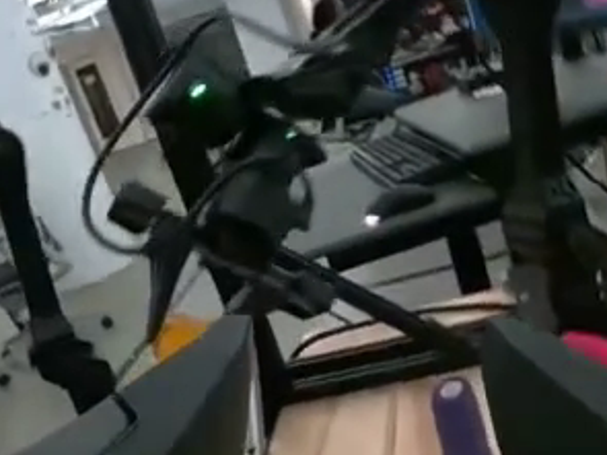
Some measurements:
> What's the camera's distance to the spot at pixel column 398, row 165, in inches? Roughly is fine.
53
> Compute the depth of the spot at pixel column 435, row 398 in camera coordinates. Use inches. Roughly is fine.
21
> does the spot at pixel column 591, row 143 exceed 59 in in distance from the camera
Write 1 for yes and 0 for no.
0
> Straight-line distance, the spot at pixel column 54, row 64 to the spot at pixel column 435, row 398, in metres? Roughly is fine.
4.94
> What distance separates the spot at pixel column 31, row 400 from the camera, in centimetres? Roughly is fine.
337
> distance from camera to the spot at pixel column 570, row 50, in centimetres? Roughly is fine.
154
